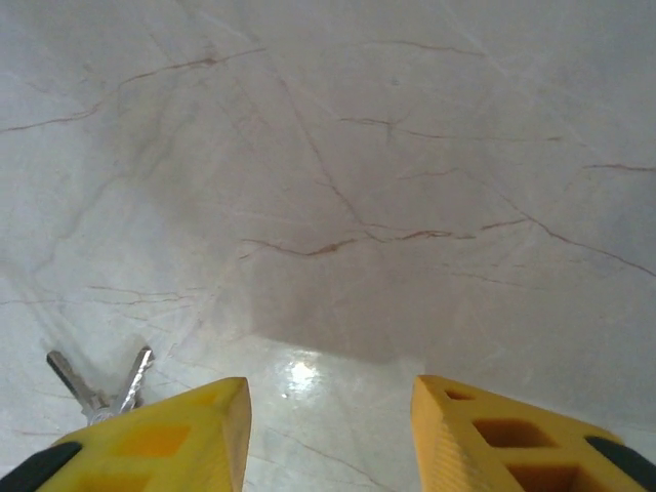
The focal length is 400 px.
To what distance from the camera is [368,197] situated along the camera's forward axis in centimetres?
9.5

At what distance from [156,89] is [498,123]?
3.24 inches

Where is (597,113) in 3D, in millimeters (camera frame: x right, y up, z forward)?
(56, 27, 81)

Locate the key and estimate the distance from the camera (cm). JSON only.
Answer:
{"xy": [131, 385], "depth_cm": 12.4}

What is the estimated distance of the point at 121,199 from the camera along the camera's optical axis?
111 millimetres

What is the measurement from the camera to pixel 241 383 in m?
0.087

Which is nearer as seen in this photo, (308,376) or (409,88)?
(409,88)

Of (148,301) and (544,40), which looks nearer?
(544,40)

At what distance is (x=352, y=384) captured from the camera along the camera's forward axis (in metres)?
0.107

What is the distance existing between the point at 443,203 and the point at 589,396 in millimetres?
57

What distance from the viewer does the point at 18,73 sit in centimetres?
10.9

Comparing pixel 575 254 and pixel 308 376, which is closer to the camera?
pixel 575 254

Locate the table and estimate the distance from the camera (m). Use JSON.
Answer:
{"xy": [410, 153], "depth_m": 0.091}

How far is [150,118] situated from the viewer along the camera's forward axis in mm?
103

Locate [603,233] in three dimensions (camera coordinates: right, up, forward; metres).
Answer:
(0.060, 0.003, 0.086)

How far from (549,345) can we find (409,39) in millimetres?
76

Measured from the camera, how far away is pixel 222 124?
9.9cm

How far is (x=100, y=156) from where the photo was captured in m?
0.109

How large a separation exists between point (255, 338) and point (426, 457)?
0.053m
